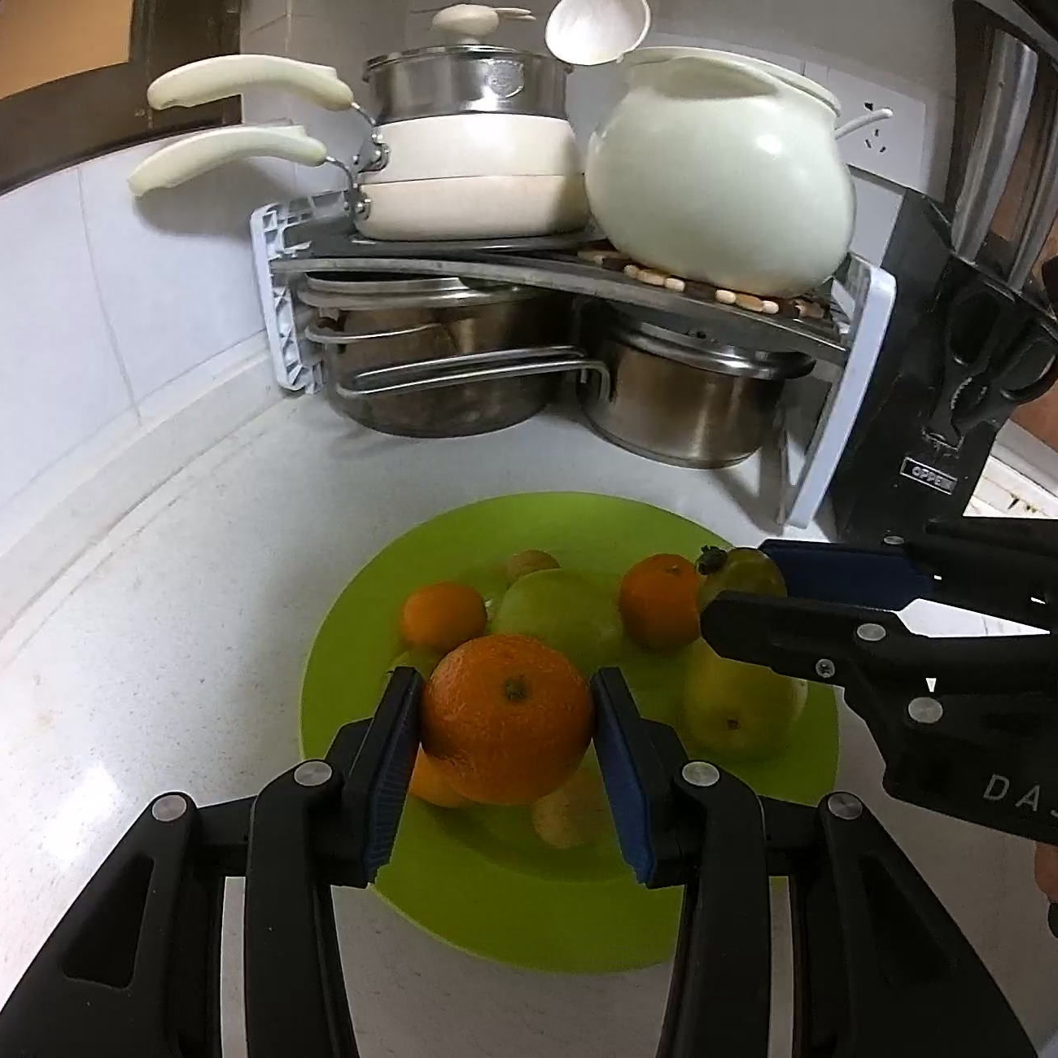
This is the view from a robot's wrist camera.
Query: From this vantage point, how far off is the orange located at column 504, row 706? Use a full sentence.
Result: Measured from the camera, the orange located at column 504, row 706 is 3.9 inches away.
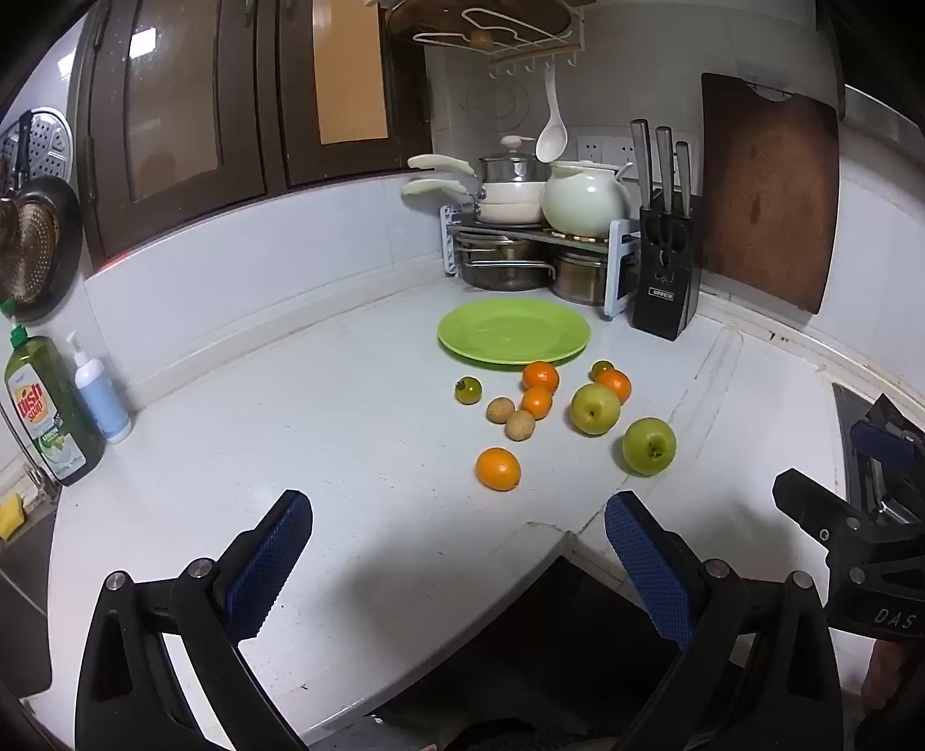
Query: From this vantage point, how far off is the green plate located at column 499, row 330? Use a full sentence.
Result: Measured from the camera, the green plate located at column 499, row 330 is 21.1 inches away.
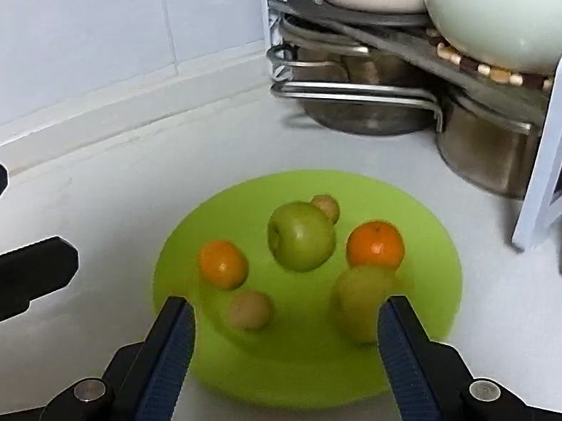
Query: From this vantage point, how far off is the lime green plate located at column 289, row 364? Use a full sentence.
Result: Measured from the camera, the lime green plate located at column 289, row 364 is 10.0 inches away.
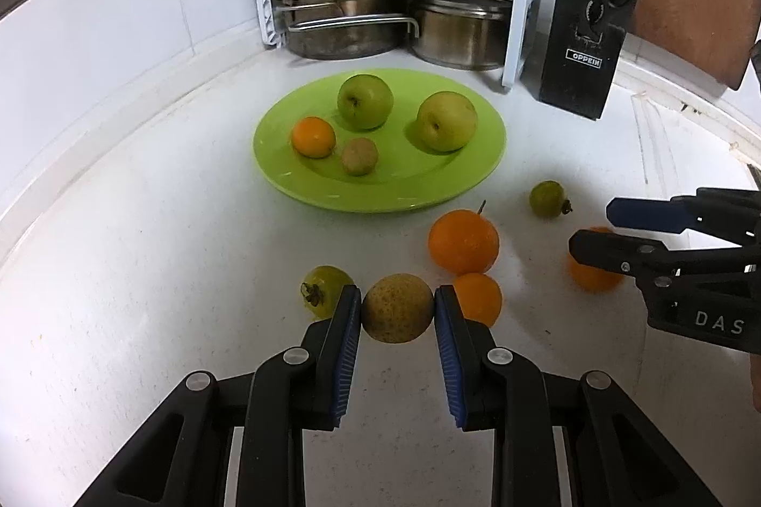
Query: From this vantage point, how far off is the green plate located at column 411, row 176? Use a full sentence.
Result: Measured from the camera, the green plate located at column 411, row 176 is 9.8 inches away.
